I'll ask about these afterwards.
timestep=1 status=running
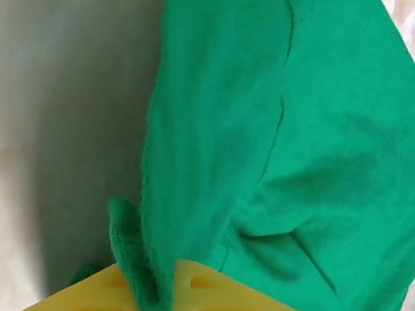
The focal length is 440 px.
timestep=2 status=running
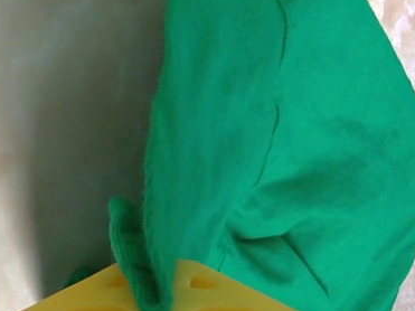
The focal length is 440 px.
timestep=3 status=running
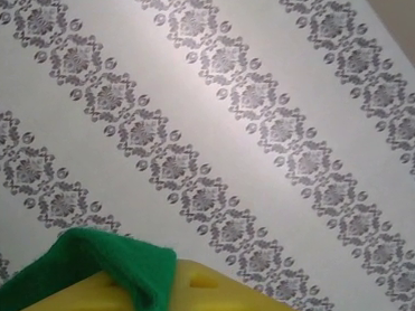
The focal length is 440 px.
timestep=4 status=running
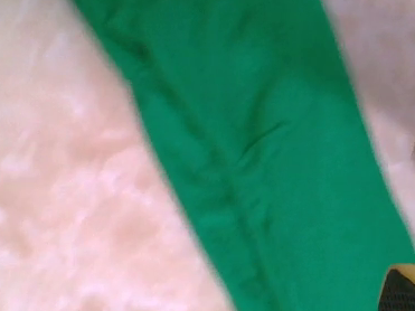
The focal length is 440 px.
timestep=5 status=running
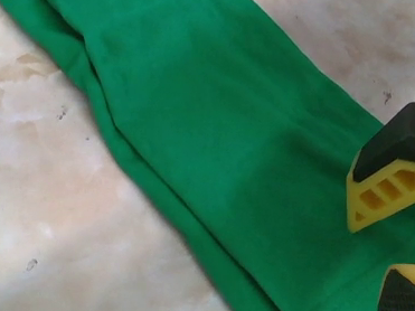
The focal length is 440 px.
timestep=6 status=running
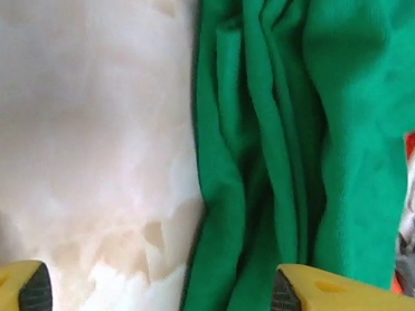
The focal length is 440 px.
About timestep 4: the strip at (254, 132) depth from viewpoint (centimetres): 32
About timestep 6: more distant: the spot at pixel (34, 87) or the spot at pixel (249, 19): spot at pixel (249, 19)
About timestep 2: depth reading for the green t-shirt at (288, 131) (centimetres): 26
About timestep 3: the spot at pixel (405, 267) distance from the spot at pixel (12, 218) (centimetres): 55
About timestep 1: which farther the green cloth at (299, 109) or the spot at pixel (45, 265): green cloth at (299, 109)
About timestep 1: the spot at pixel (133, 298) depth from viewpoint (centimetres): 8
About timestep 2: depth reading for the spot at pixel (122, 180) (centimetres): 19
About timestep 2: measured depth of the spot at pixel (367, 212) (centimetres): 35
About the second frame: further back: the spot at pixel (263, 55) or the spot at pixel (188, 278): spot at pixel (263, 55)
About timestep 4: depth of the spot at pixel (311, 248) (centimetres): 34
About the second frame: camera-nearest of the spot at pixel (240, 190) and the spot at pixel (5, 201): spot at pixel (5, 201)
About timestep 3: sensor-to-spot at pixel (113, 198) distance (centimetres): 55
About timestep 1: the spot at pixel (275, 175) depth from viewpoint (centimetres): 26
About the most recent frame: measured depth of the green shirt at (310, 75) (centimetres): 14
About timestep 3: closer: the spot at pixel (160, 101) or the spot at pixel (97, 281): spot at pixel (97, 281)
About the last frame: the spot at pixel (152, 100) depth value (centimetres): 13
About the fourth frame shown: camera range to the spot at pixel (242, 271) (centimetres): 31
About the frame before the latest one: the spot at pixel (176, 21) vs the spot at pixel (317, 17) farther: spot at pixel (317, 17)
